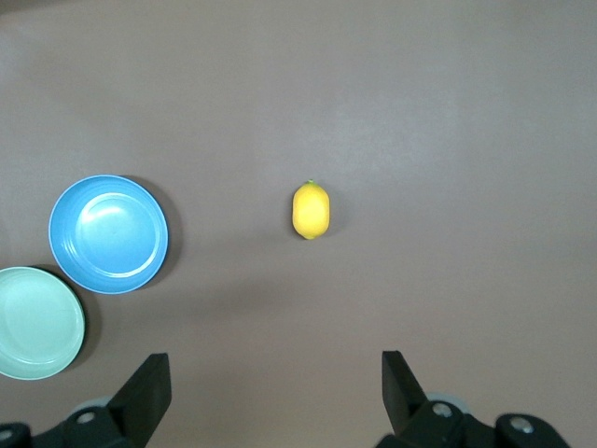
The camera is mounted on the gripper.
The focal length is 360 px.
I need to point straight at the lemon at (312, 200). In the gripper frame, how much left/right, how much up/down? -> The sideways and vertical offset from the gripper's axis to the lemon at (312, 200) is 32 millimetres right and 53 millimetres up.
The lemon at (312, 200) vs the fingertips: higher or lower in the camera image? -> In the camera image, the lemon at (312, 200) appears higher than the fingertips.
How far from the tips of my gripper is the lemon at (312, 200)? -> The lemon at (312, 200) lies roughly 398 millimetres from the fingertips.
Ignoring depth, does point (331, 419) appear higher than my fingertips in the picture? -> No.
